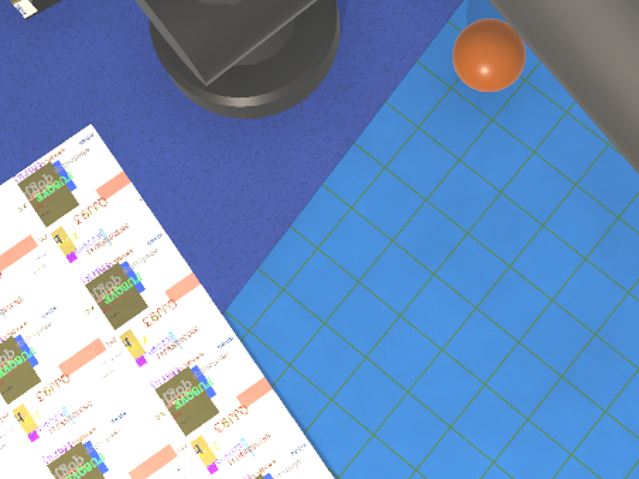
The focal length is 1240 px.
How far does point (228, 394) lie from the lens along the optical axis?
706mm

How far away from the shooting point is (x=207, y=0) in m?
0.600

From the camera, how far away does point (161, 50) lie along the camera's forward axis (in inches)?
27.76

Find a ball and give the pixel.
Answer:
(488, 55)

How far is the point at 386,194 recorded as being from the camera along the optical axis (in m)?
0.719

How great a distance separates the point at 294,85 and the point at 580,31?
458mm

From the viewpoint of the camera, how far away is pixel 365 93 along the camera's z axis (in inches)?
28.67

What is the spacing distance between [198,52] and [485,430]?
26.3cm

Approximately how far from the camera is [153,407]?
708 millimetres

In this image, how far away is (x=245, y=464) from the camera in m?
0.699

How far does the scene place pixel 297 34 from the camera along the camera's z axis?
2.298ft

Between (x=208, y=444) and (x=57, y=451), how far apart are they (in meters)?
0.086

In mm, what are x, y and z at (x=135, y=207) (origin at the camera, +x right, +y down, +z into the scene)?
(-107, -19, 727)

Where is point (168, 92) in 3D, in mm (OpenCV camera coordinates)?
(-89, -87, 737)
